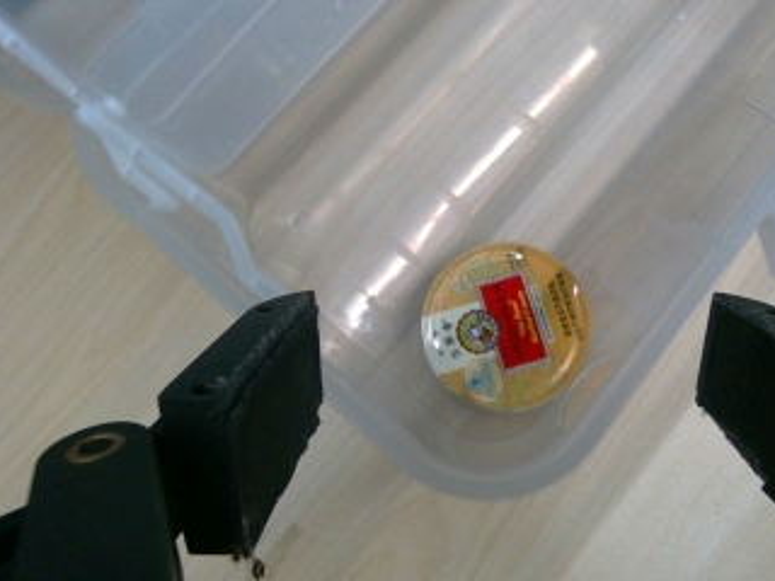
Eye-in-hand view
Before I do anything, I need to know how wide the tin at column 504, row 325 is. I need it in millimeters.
68mm wide.

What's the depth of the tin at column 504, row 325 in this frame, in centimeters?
I'd say 21.5cm.

